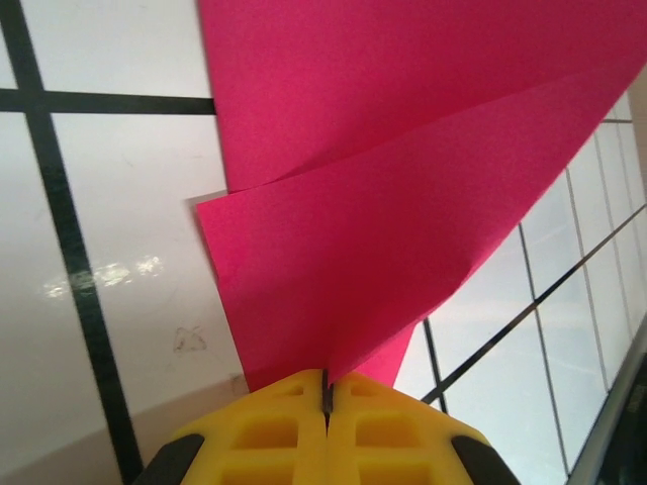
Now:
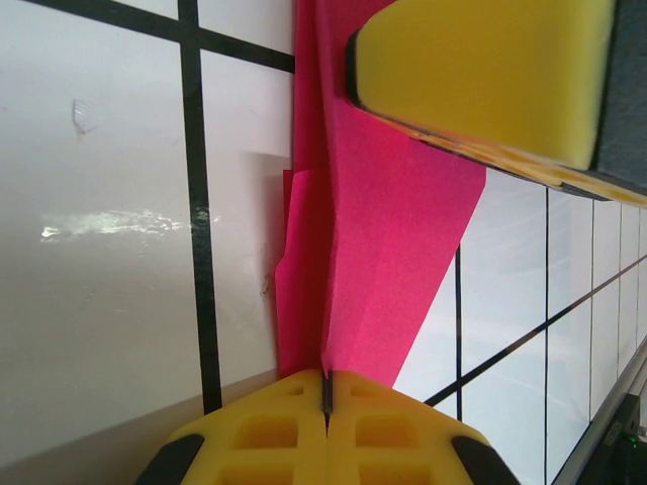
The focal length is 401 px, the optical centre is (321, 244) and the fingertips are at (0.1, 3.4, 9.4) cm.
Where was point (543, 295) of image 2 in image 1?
[525, 274]
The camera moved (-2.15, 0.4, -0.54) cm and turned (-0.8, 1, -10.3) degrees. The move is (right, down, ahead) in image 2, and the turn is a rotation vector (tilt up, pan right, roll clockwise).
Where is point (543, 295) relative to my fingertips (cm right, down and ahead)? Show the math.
Same point in image 1: (525, 274)
Lens distortion: small
Without the rotation = (525, 274) rotated by (0.8, -1, 10.3) degrees = (508, 303)
Shift in x = 508 - 543 = -35 px
Pixels from centre = 508 - 321 = 187 px
Depth = (focal length * move right - pixels from centre * move ahead) / shift = (401 * (-2.15) - 187 * (-0.54)) / (-35) = (-862.15 - (-100.98)) / (-35) = -761.17 / (-35) = 21.7 cm
Right of the camera = (x - centre x) * depth / focal length = (543 - 321) * 21.7 / 401 = 12.0 cm
Down from the camera = (y - centre y) * depth / focal length = (295 - 244) * 21.7 / 401 = 2.8 cm
From the fingertips = (right, down, depth) - fingertips = (12.0, 2.8, 21.7) - (0.1, 3.4, 9.4) = (11.9, -0.6, 12.3) cm
Between the fingers? no
